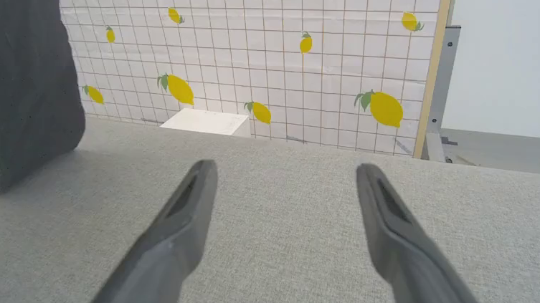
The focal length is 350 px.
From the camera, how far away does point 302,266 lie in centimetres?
25.9

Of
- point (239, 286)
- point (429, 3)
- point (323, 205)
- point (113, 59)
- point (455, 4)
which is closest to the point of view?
point (239, 286)

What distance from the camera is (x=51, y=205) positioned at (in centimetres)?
33.9

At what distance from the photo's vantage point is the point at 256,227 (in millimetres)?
297

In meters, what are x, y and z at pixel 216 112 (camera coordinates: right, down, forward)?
(-0.154, -0.116, 1.041)

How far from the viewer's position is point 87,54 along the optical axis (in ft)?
3.583

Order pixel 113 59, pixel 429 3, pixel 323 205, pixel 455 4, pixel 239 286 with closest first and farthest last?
pixel 239 286 → pixel 323 205 → pixel 429 3 → pixel 455 4 → pixel 113 59

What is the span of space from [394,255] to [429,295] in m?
0.013

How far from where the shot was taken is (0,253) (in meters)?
0.288

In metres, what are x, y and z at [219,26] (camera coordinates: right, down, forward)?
(-0.127, -0.323, 0.899)

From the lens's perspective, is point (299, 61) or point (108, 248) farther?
point (299, 61)

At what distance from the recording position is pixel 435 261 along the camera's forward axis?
7.3 centimetres

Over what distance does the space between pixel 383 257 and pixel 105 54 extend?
1.161 m

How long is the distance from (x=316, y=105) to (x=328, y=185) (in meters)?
0.604

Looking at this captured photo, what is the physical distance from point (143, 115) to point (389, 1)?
0.798 metres

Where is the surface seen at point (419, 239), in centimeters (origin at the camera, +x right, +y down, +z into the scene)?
(3.3, 2.0, 7.8)

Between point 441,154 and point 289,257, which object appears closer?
point 289,257

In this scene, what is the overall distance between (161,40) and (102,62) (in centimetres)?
24.7

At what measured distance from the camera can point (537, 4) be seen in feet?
2.602

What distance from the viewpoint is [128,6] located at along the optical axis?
0.958 metres

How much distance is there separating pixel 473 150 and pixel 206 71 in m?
0.813

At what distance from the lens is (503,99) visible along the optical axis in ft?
3.040

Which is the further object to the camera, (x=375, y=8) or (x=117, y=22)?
(x=117, y=22)
